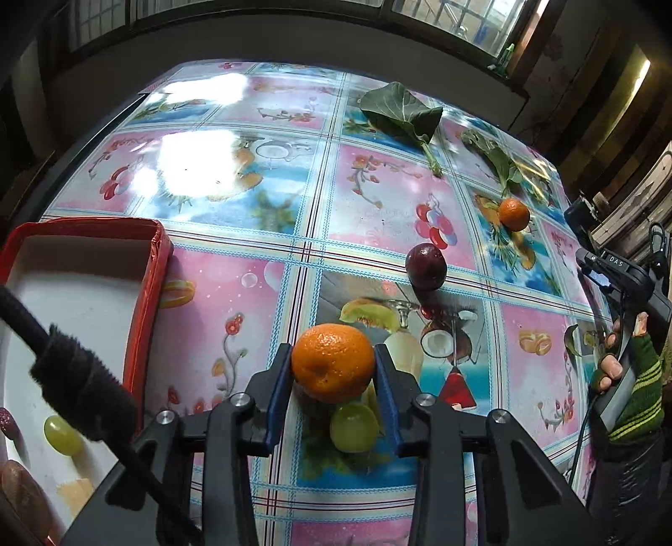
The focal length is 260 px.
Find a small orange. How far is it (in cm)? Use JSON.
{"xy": [332, 357], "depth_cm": 9.8}
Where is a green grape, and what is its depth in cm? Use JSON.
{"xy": [353, 429], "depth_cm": 10.4}
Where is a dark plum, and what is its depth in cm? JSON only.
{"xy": [425, 264], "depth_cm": 15.0}
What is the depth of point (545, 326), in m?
0.180
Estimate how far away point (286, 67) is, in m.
0.294
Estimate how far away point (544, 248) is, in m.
0.237
